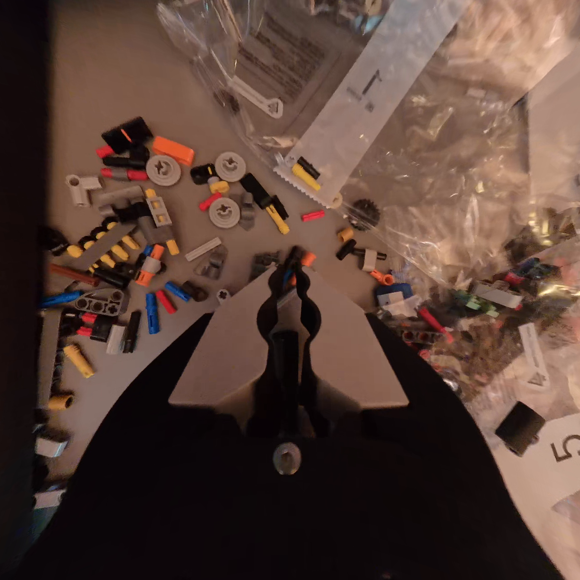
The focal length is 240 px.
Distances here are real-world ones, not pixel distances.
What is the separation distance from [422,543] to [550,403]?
0.531ft

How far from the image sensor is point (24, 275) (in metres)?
0.126

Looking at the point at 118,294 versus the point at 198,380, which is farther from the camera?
the point at 118,294

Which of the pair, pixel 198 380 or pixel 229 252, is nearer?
pixel 198 380

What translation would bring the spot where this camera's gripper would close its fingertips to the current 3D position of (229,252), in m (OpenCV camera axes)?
(-0.039, -0.009, 0.003)

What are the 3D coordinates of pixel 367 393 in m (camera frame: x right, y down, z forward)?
(0.021, 0.028, 0.066)

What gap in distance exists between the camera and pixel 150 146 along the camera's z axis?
149 mm

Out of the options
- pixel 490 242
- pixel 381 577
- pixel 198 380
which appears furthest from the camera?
pixel 490 242

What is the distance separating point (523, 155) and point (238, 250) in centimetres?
23.0

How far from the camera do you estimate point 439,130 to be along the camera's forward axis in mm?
177

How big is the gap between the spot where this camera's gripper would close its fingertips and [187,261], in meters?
0.065

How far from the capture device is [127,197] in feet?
0.474

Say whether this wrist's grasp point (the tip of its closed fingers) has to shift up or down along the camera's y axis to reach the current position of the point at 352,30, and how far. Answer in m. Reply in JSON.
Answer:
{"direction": "up", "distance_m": 0.162}

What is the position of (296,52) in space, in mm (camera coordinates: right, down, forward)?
(4, -158, 162)

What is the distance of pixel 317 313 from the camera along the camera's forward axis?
9.5 centimetres

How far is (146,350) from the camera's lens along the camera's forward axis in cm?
14.6

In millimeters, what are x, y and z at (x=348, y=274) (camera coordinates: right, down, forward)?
(40, -10, 167)

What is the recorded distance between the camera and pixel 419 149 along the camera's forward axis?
174mm

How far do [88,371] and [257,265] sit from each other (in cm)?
11.3

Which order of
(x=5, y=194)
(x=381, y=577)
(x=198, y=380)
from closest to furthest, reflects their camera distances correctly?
(x=381, y=577), (x=198, y=380), (x=5, y=194)

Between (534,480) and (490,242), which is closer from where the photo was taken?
(534,480)

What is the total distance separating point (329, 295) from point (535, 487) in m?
0.156

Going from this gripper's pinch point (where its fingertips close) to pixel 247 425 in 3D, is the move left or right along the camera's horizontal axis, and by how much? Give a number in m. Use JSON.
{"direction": "left", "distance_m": 0.026}

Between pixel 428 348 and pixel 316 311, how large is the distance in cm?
8.7

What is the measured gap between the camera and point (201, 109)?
0.154 m

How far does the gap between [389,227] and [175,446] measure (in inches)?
6.33

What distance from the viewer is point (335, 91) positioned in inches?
6.55
